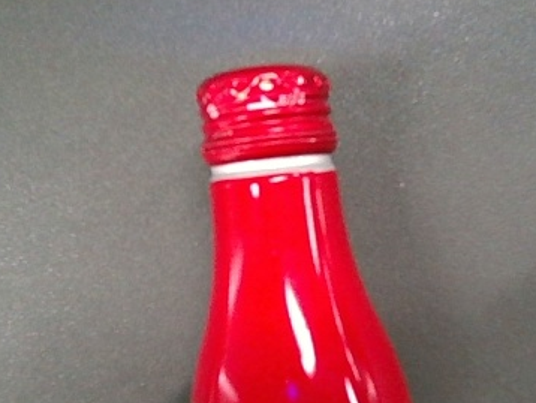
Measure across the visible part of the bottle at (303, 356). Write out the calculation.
Physical span ≈ 4.2 cm
Edges: (198, 358), (395, 355)
Span in the image = √((395 − 198)² + (358 − 355)²) = 197 px
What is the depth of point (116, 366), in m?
0.157
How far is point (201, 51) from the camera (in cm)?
14.3
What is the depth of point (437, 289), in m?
0.153
